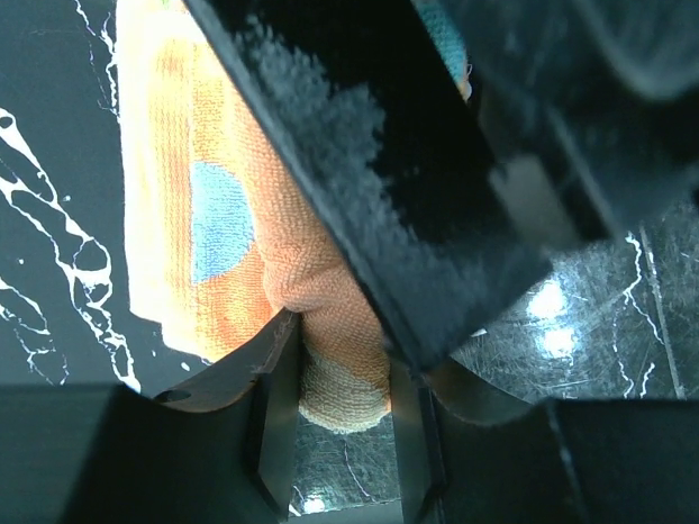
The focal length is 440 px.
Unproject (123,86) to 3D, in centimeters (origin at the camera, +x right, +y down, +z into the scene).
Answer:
(-7.4, -5.8, 14.3)

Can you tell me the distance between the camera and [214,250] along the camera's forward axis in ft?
0.489

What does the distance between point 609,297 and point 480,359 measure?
4.8cm

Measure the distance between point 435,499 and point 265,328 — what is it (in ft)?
0.214

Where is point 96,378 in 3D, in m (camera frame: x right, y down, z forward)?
(-0.115, 0.053, 0.197)

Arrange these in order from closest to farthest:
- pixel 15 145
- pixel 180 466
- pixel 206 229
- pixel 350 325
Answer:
pixel 180 466 < pixel 350 325 < pixel 206 229 < pixel 15 145

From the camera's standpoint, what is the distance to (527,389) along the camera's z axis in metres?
0.158

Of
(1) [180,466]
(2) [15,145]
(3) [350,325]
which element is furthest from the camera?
(2) [15,145]

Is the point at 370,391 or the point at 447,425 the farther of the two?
the point at 370,391

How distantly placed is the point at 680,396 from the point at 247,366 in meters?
0.149

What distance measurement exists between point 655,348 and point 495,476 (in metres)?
0.129

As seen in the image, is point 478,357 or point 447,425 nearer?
point 447,425

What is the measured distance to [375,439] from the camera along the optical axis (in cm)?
17.6

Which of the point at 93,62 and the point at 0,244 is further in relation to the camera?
the point at 0,244

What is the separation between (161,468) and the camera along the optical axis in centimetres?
4.8

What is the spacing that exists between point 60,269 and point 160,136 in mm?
92

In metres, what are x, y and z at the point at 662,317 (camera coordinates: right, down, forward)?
(0.104, 0.019, 0.143)

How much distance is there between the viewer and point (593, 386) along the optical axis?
153 mm

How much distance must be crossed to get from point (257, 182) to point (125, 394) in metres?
0.094

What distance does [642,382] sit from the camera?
15.0 centimetres

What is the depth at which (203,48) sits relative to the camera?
0.433 feet

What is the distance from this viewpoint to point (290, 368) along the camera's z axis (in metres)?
0.117

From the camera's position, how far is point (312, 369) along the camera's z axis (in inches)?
5.17
